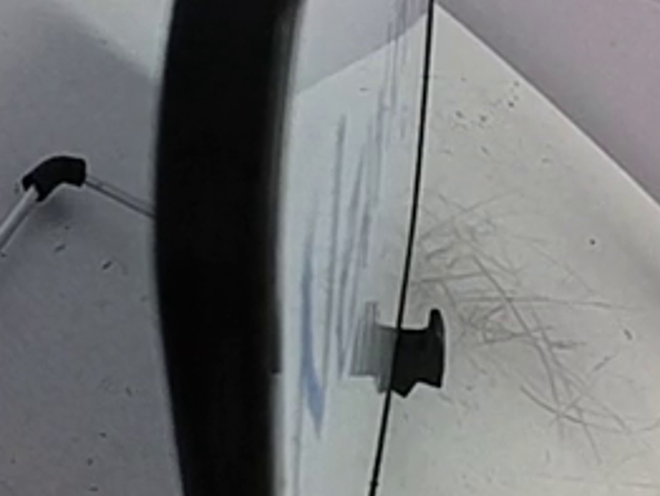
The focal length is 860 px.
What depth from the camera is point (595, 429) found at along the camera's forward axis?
1.326 ft

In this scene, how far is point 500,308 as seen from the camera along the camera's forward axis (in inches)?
16.90

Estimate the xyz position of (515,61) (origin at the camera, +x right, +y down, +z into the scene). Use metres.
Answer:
(0.161, -0.160, 0.720)

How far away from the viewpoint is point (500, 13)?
2.333 ft

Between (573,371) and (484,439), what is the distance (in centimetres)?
9.6

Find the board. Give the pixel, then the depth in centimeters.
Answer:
(240, 288), 5.0 centimeters

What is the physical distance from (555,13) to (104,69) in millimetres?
444

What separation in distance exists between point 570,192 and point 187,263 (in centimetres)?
56.5

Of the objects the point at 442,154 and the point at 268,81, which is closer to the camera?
the point at 268,81

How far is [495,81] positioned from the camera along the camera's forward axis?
648mm

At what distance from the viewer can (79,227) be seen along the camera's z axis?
1.003 feet

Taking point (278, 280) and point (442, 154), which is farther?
point (442, 154)

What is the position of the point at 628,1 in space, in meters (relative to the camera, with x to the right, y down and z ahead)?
(0.249, -0.202, 0.663)

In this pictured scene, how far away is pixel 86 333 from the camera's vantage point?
27.5 centimetres

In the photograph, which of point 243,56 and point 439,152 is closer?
point 243,56

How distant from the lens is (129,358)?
27.8 cm

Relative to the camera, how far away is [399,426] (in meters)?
0.329

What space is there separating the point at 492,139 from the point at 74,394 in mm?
385
